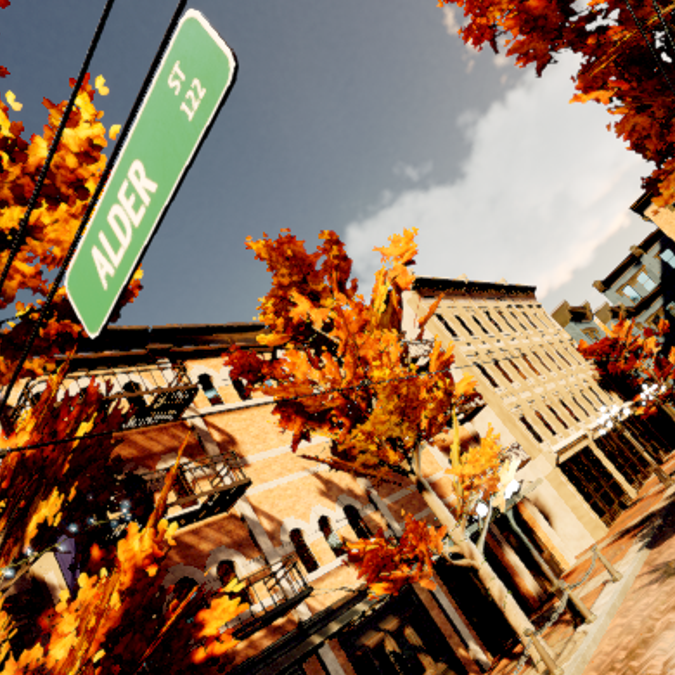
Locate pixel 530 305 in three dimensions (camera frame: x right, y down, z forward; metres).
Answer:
(12.56, -2.05, 34.28)

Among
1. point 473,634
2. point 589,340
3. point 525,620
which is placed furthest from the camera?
point 589,340

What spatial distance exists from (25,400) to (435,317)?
16.6 m

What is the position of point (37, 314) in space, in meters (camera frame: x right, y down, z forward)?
(-3.96, -0.31, 8.21)

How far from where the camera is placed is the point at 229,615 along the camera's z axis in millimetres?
6627

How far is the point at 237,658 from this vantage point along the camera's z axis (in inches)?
441

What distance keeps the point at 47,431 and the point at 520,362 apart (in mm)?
23652

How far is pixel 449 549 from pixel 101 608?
23.3 feet

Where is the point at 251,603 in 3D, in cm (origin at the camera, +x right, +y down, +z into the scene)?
(-173, 568, 1229)

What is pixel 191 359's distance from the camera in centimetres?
1627

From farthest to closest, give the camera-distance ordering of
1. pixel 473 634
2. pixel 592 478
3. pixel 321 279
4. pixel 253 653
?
pixel 592 478, pixel 473 634, pixel 321 279, pixel 253 653

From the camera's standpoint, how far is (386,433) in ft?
35.4

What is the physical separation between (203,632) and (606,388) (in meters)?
30.9

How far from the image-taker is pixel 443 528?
10.3 m

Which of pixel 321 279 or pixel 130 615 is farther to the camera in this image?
pixel 321 279

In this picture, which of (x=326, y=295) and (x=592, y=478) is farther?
(x=592, y=478)

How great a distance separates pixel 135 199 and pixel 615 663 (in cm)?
922

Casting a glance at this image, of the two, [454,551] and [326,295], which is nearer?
[454,551]

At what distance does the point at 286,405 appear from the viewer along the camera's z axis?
38.3 ft

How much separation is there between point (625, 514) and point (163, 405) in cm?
1784

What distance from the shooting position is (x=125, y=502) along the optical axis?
714 cm

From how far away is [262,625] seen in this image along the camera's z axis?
39.0 ft

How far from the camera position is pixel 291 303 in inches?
524
